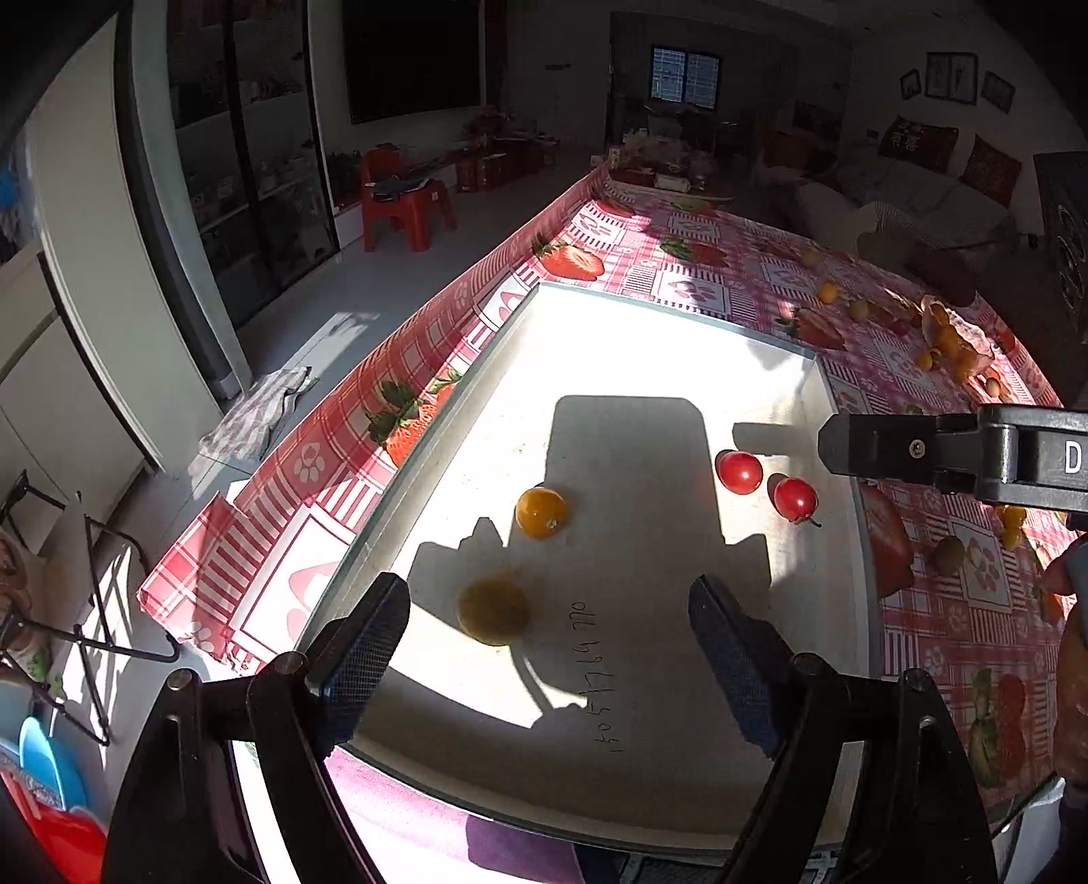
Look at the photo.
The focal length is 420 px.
Q: Which direction, right or left, gets the smooth orange fruit near [542, 508] over to the red cherry tomato near [738, 470]?
A: right
Q: Hey, quick question: would the smooth orange fruit near [542, 508] be too wide for the gripper if the fingers open to 40 mm?
A: no
Q: How must the white tray near [610, 400] translate in the camera frame (left/right, up/down, forward/back) to arrive where the smooth orange fruit near [542, 508] is? (in millimeters)
A: left: 39, down: 56, back: 69
